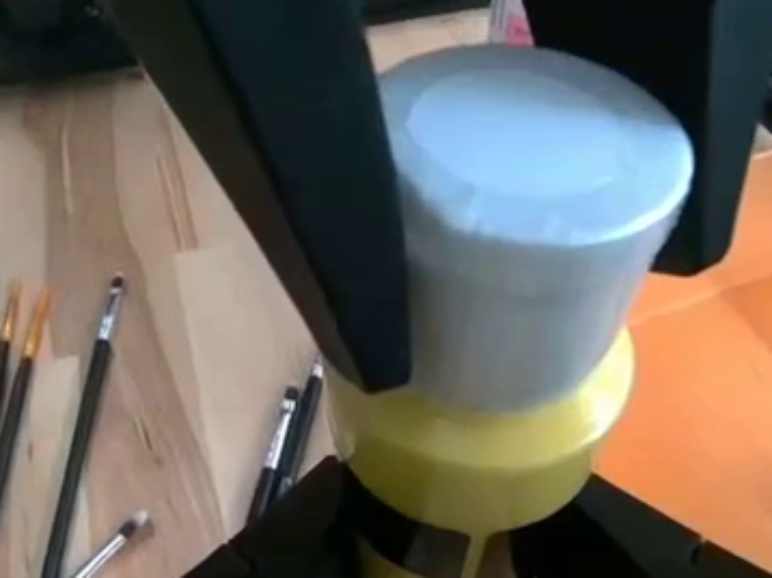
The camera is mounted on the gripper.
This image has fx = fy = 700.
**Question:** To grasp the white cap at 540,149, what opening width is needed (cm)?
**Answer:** ~2.0 centimeters

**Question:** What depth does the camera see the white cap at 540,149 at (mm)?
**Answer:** ~52 millimeters

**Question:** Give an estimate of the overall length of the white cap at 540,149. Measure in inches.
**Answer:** ~1.2 inches

